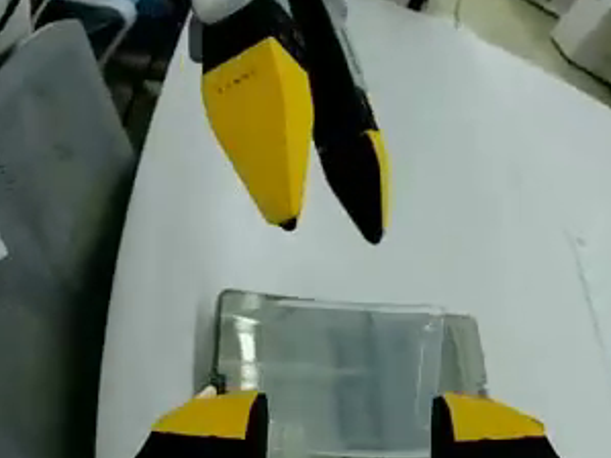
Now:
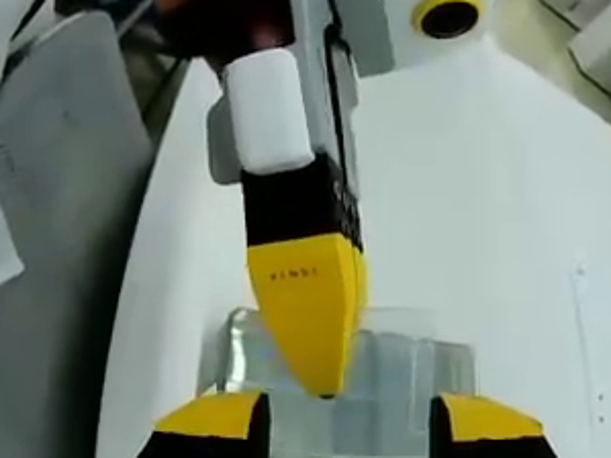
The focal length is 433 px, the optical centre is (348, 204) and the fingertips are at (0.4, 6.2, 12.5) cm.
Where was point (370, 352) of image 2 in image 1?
[367, 332]
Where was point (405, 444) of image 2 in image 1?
[412, 435]
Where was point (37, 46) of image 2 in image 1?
[17, 49]
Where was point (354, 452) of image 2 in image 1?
[361, 444]
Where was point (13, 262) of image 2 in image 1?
out of view
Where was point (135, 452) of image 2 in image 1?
[133, 453]
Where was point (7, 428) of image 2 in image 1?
[2, 427]
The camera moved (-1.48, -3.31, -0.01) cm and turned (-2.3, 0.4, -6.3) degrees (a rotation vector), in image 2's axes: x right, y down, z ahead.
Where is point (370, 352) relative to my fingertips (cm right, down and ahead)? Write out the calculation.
Match in image 1: (367, 332)
Lens distortion: too large to triangulate
Depth by eye ≈ 32.9 cm
Right of the camera ≈ 1.8 cm
Down from the camera ≈ 11.7 cm
Offset = (right, down, depth) - fingertips = (1.8, 11.7, 32.9) - (0.4, 6.2, 12.5) = (1.4, 5.5, 20.4) cm
Between the fingers? no
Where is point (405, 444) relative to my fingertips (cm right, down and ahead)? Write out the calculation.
Match in image 1: (412, 435)
Lens distortion: too large to triangulate
Depth by eye ≈ 31.6 cm
Right of the camera ≈ 4.7 cm
Down from the camera ≈ 19.8 cm
Offset = (right, down, depth) - fingertips = (4.7, 19.8, 31.6) - (0.4, 6.2, 12.5) = (4.3, 13.6, 19.1) cm
Between the fingers? no
